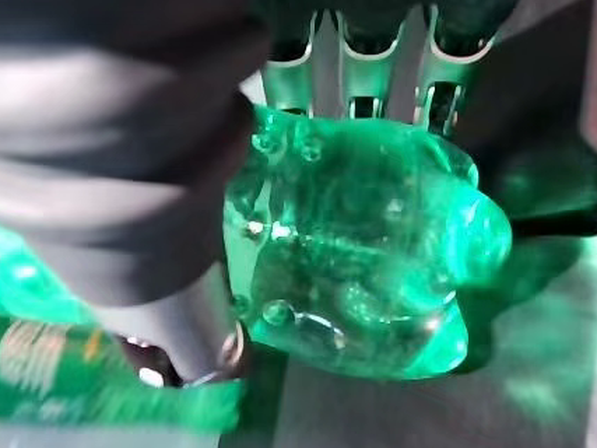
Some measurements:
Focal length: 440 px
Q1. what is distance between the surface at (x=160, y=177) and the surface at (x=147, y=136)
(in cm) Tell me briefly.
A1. That's roughly 0.8 centimeters.

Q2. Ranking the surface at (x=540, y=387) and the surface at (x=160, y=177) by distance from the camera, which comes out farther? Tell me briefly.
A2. The surface at (x=540, y=387), I'd say.

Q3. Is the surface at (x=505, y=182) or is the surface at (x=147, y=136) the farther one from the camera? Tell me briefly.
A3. The surface at (x=505, y=182) is the farther one.

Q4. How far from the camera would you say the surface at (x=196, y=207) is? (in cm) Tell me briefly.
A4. It's 6.5 centimeters away.

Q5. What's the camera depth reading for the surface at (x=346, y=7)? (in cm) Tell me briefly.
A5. About 7.9 centimeters.

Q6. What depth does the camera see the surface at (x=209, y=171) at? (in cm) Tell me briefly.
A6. Roughly 6.4 centimeters.

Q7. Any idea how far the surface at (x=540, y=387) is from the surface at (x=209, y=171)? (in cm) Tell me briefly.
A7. Estimated: 14.1 centimeters.

